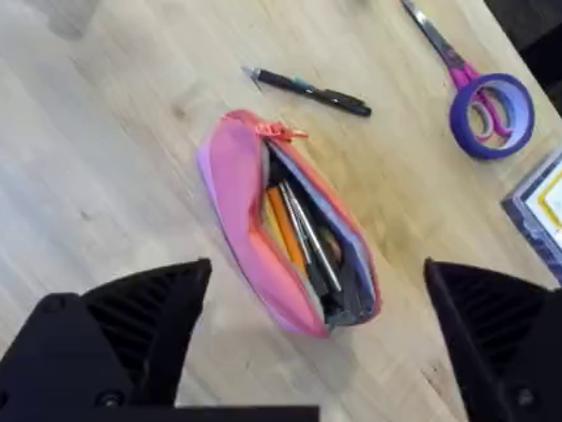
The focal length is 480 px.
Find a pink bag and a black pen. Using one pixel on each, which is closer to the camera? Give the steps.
Pink bag: pixel (248, 141), depth ≈ 39.9 cm
Black pen: pixel (329, 97), depth ≈ 50.9 cm
Comparison: 39.9 < 50.9
Closer to the camera: pink bag
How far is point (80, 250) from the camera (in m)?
0.42
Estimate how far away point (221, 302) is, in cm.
45.7
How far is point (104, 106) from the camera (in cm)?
44.5
